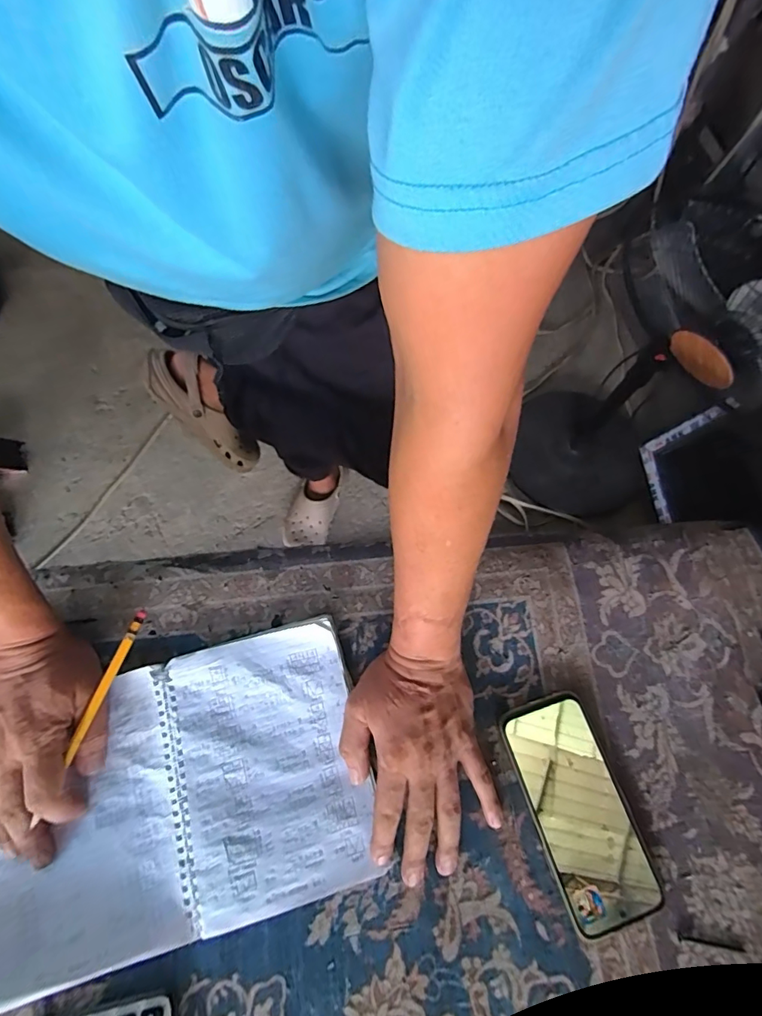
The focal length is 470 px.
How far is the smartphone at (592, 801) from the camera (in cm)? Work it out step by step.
Opposite edges: (533, 702), (626, 926)
True span across the line of sight ≈ 19.5 cm
Span in pixels = √((626 - 533)² + (926 - 702)²) = 243 px
Depth = focal length × true span / span in pixels = 470 × 19.5 / 243 = 37.7 cm
